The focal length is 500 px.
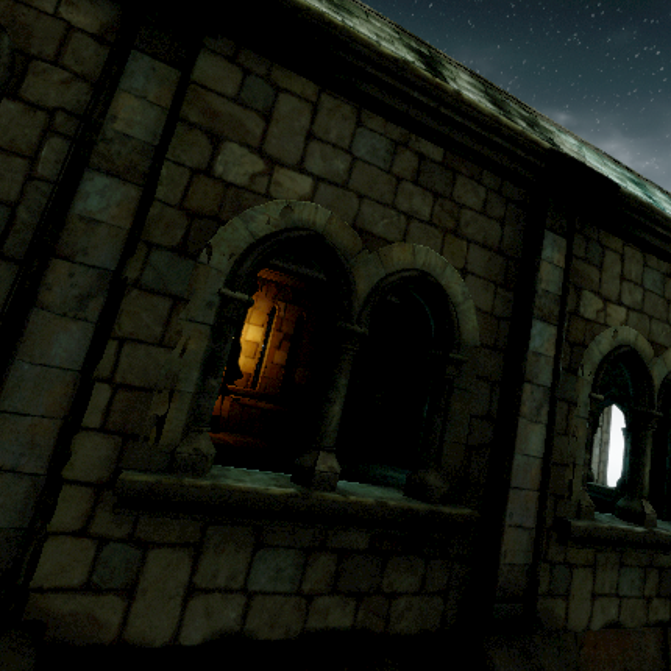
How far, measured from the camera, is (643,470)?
5334 mm

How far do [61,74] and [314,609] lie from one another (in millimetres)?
3951

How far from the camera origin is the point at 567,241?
468 cm

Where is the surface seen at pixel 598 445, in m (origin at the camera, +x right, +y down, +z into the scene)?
(10.93, 4.50, 20.28)

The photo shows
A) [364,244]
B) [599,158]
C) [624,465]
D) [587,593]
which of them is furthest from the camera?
[624,465]

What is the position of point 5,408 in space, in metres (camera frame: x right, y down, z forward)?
(-1.82, 0.38, 3.05)

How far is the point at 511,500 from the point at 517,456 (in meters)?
0.36

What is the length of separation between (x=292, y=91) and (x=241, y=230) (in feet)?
3.88

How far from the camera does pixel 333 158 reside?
151 inches

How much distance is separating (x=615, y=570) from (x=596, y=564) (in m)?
0.30

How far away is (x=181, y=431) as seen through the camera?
3.39 meters

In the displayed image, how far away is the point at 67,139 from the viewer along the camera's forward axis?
324cm

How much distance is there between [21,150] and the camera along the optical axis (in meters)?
3.14

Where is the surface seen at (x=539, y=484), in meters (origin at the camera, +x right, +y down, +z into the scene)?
(1.82, 1.30, 4.44)

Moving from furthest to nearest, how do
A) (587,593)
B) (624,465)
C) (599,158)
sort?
(624,465), (599,158), (587,593)

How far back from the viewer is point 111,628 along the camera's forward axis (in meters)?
3.23

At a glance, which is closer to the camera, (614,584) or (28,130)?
(28,130)

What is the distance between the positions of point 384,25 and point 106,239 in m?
4.12

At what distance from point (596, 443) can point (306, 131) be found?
816 inches

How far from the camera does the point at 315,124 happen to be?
149 inches

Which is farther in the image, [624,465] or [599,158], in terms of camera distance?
[624,465]

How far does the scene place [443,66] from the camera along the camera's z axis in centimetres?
556

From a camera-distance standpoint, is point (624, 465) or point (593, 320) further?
point (624, 465)
